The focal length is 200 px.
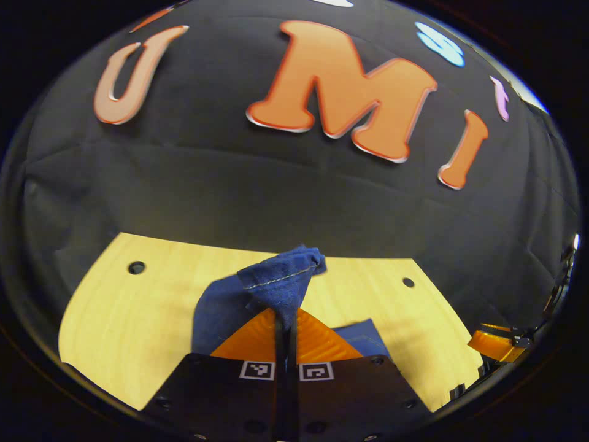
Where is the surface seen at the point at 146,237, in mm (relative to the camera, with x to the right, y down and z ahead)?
(-476, 61, 493)

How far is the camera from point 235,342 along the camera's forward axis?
0.087 meters

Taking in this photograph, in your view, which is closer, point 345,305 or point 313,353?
point 313,353

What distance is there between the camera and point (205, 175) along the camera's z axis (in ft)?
1.286

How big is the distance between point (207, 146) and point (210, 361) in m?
0.404

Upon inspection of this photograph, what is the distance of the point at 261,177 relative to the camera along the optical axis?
16.17 inches

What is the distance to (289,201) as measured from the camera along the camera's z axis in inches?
18.22

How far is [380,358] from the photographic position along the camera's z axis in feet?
0.206

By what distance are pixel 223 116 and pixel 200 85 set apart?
95 mm

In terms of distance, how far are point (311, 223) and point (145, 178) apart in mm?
459

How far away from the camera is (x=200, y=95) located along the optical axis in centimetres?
26.5

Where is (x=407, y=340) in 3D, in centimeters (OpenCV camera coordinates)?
(30.1, 35.3, 35.4)

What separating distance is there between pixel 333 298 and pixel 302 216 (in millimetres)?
258

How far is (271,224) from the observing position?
0.512 meters

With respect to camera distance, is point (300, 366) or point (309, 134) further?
point (309, 134)

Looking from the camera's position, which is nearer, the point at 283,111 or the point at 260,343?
the point at 260,343

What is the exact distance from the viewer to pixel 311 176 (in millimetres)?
419
